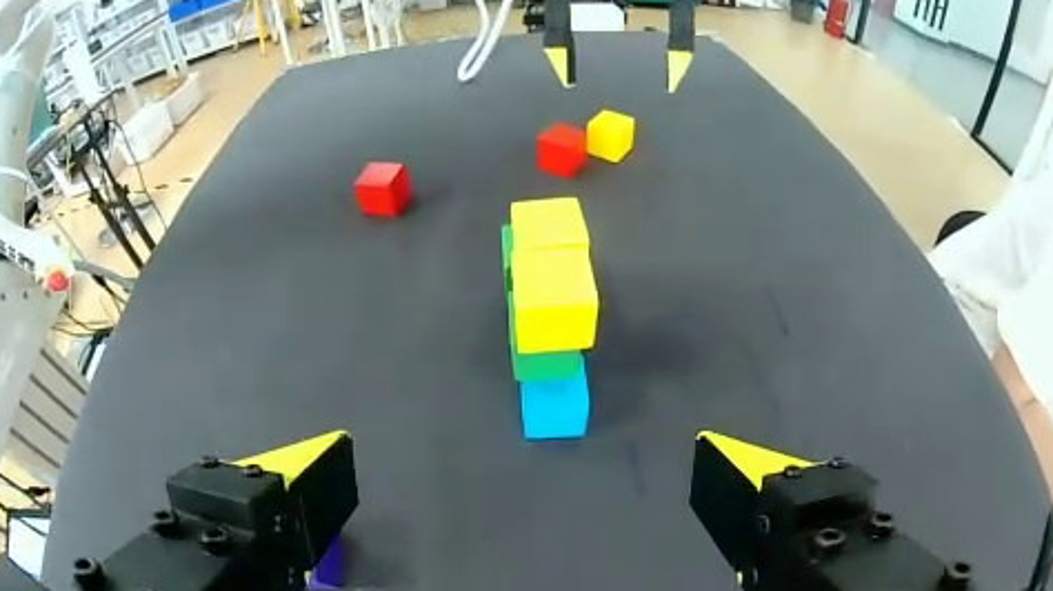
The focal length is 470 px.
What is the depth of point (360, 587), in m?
0.166
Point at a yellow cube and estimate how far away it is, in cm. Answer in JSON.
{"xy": [554, 281], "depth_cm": 17.4}
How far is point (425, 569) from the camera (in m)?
0.174
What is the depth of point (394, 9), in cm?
270.2
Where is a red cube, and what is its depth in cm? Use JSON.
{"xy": [385, 185], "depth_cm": 32.2}
